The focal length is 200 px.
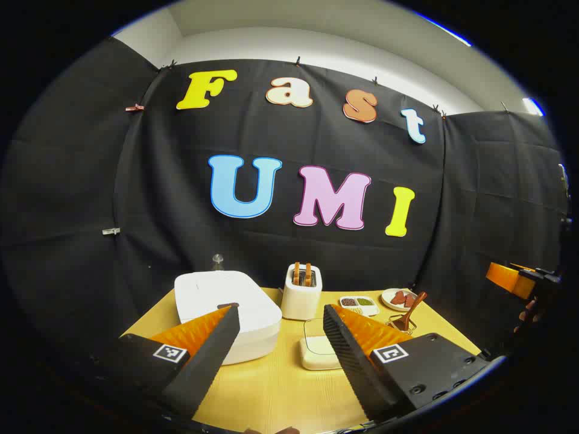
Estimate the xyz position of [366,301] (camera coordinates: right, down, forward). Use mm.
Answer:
(345, 420, 727)

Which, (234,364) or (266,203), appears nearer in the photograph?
(234,364)

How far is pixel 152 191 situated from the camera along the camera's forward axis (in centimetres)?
75.6

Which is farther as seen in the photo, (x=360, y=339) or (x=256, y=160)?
(x=256, y=160)

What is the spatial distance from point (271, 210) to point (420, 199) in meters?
0.781

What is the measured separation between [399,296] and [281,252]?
62.4cm

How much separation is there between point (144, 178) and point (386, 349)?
1064 millimetres

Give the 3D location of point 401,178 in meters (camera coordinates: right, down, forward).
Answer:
(0.567, -0.220, 0.841)

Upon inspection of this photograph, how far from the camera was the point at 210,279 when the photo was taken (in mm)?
512

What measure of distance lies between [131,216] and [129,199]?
10.2cm

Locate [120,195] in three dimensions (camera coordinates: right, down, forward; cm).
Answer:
(-83.2, -12.8, 67.5)

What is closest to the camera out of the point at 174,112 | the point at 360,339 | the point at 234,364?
the point at 360,339

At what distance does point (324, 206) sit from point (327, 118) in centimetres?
48.6

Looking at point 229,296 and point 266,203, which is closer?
point 229,296

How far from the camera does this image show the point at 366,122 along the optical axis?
2.666 feet

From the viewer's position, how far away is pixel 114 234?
2.113 feet

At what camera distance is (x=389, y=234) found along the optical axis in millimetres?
880

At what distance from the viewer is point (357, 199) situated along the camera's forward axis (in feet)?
2.845

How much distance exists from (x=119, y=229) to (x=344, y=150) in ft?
3.890

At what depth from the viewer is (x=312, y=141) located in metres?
0.820

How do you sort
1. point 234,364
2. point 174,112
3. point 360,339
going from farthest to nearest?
point 174,112, point 234,364, point 360,339

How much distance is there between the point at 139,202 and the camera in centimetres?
74.1

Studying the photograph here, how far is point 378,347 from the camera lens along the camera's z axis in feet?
0.231
